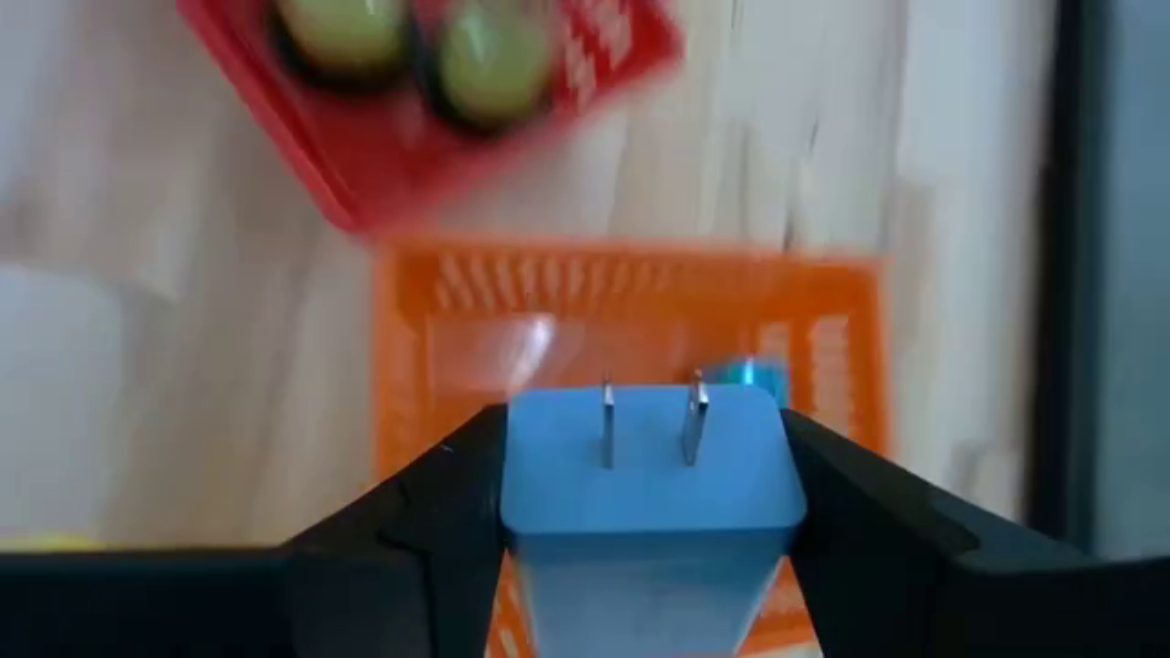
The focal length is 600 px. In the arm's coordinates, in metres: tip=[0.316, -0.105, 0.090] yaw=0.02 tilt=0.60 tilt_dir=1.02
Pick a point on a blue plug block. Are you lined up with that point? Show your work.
Blue plug block: at (651, 538)
Where the gripper would land if lowered straight down: (642, 431)
Gap right in the image ≈ -0.010 m
Gap up in the image ≈ -0.013 m
Image right, in the arm's axes = (cos(yaw), sin(yaw)) = (cos(0.02), sin(0.02)) = (1.000, 0.020)
Image up, in the arm's axes = (-sin(yaw), cos(yaw)) = (-0.020, 1.000)
Move = gap right × image right + gap up × image up = -0.010 × (1.000, 0.020) + (-0.013) × (-0.020, 1.000) = (-0.010, -0.013) m
Target = tip + move = (0.316, -0.105) + (-0.010, -0.013) = (0.306, -0.118) m
Distance to move = √((-0.010)² + (-0.013)²) = 0.016 m
Lined up (within 0.02 m)? 0.016 < 0.02, so yes
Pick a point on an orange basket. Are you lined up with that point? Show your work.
Orange basket: at (505, 317)
Where the gripper would land if lowered straight down: (642, 431)
Gap right in the image ≈ -0.004 m
Gap up in the image ≈ 0.035 m
Image right, in the arm's axes = (cos(yaw), sin(yaw)) = (cos(0.02), sin(0.02)) = (1.000, 0.020)
Image up, in the arm's axes = (-sin(yaw), cos(yaw)) = (-0.020, 1.000)
Move = gap right × image right + gap up × image up = -0.004 × (1.000, 0.020) + 0.035 × (-0.020, 1.000) = (-0.005, 0.035) m
Target = tip + move = (0.316, -0.105) + (-0.005, 0.035) = (0.311, -0.070) m
Distance to move = √((-0.005)² + 0.035²) = 0.035 m
Lined up (within 0.02 m)? 0.035 ≥ 0.02, so no
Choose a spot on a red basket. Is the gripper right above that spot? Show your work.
Red basket: at (379, 158)
Where the gripper would land if lowered straight down: (642, 431)
Gap right in the image ≈ -0.047 m
Gap up in the image ≈ 0.087 m
Image right, in the arm's axes = (cos(yaw), sin(yaw)) = (cos(0.02), sin(0.02)) = (1.000, 0.020)
Image up, in the arm's axes = (-sin(yaw), cos(yaw)) = (-0.020, 1.000)
Move = gap right × image right + gap up × image up = -0.047 × (1.000, 0.020) + 0.087 × (-0.020, 1.000) = (-0.049, 0.086) m
Target = tip + move = (0.316, -0.105) + (-0.049, 0.086) = (0.267, -0.019) m
Distance to move = √((-0.049)² + 0.086²) = 0.099 m
Lined up (within 0.02 m)? 0.099 ≥ 0.02, so no
